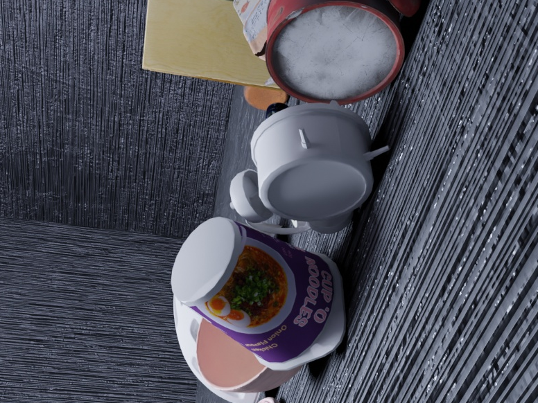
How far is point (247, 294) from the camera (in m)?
0.519
